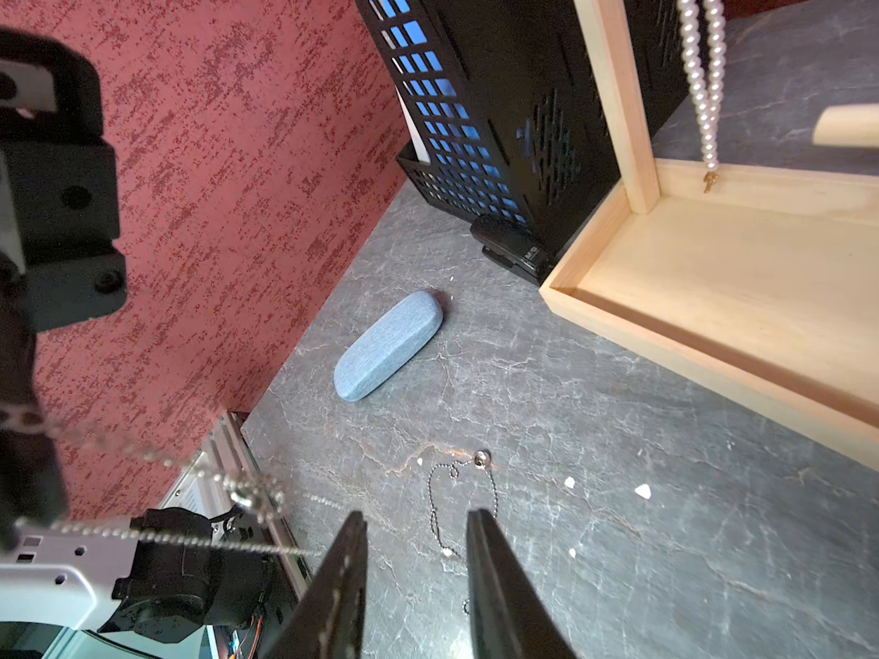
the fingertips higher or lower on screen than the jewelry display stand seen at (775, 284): Lower
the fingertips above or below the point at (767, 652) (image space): Above
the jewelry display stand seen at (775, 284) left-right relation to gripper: Right
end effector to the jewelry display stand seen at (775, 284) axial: 0.186 metres
